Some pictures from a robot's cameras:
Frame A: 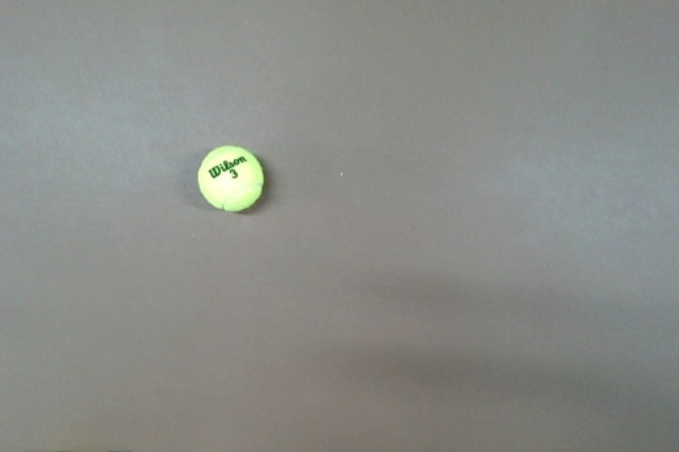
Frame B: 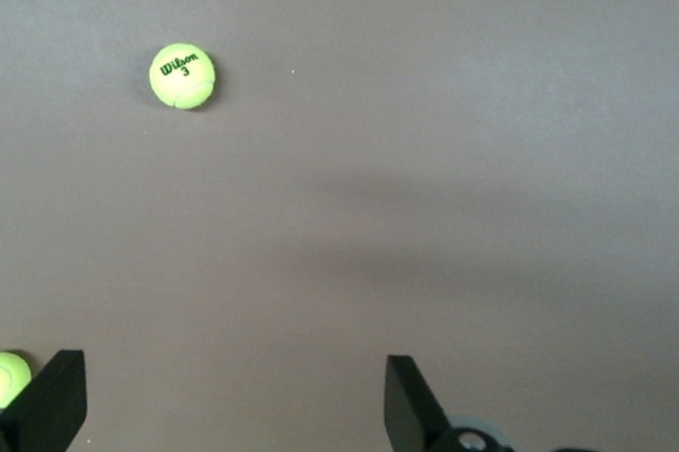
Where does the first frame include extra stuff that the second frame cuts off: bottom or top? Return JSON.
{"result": "top"}

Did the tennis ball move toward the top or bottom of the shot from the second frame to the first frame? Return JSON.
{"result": "bottom"}

